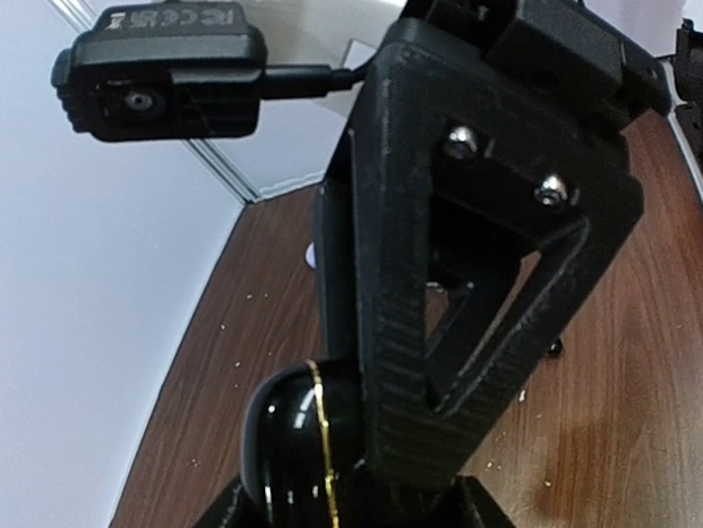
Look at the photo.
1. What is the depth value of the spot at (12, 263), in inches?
roughly 19.0 in
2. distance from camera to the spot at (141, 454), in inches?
roughly 21.5 in
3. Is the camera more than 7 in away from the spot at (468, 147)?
no
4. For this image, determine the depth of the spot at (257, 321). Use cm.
roughly 58.2 cm
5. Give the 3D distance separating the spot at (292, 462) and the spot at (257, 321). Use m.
roughly 0.523 m
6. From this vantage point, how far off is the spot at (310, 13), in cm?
roughly 10.3 cm
